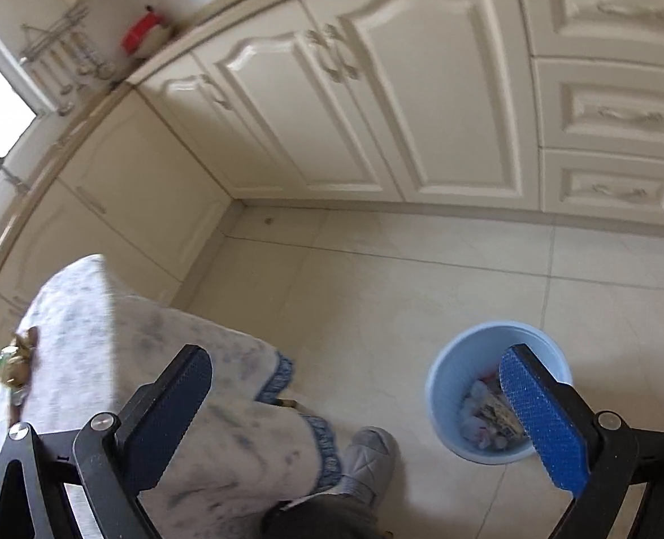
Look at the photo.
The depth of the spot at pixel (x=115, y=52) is 125.8 centimetres.
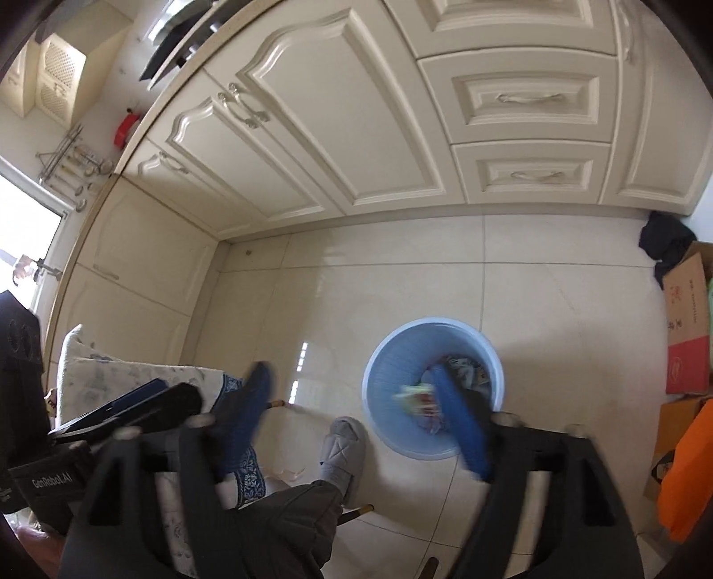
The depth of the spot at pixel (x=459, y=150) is 53.7 centimetres.
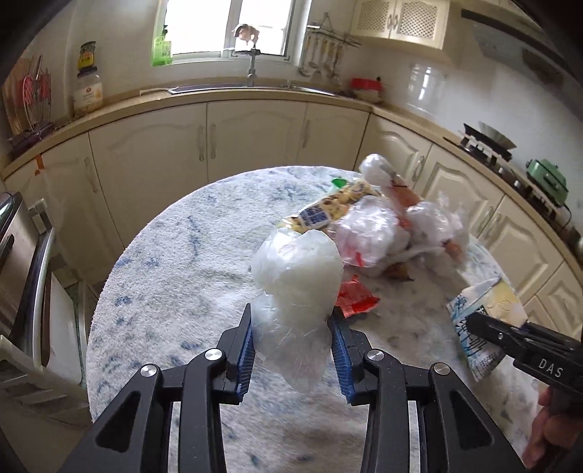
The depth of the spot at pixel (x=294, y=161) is 111.3 centimetres.
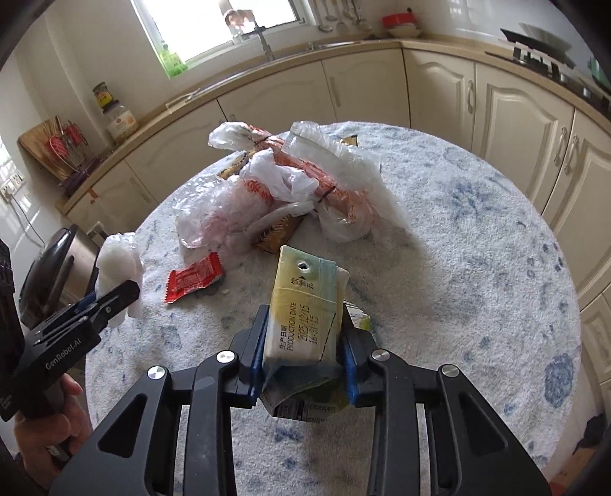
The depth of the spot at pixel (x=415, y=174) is 21.6 centimetres.
